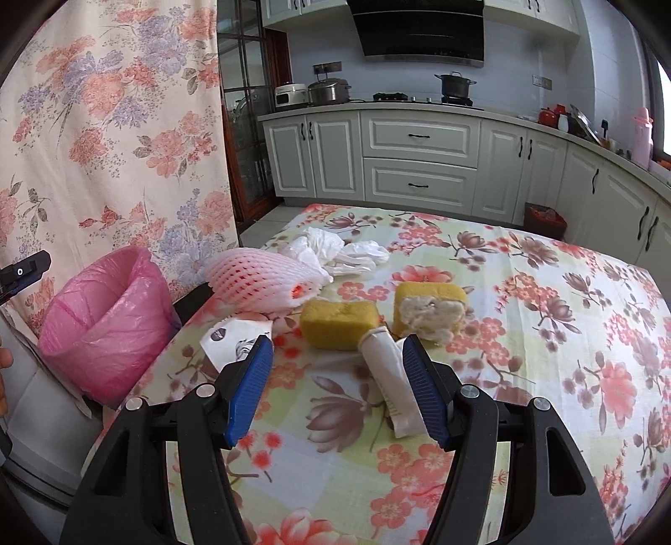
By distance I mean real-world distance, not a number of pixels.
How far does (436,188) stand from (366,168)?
47.0cm

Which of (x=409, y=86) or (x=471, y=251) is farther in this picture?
(x=409, y=86)

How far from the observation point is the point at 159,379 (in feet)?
0.722

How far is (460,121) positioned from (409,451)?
1.562m

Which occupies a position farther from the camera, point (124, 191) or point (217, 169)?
point (217, 169)

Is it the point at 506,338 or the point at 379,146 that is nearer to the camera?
the point at 506,338

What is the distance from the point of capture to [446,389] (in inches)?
3.00

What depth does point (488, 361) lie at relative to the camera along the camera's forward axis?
20.3 centimetres

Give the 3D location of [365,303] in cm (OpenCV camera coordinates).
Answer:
(2.4, 2.2, 21.3)

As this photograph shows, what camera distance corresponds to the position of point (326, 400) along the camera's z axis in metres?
0.200

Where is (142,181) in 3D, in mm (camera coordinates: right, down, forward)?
(-412, -204, 407)

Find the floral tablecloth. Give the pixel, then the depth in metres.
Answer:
[545, 336], 0.209 metres

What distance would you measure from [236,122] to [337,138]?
857 mm

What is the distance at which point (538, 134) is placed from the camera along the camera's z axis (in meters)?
0.961

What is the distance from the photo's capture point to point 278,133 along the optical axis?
1643mm

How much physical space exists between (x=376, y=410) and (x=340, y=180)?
67.27 inches

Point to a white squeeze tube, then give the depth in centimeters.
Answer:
(388, 377), 17.0 centimeters

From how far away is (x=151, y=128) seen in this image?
14.99 inches

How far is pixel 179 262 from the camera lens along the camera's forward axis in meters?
0.544
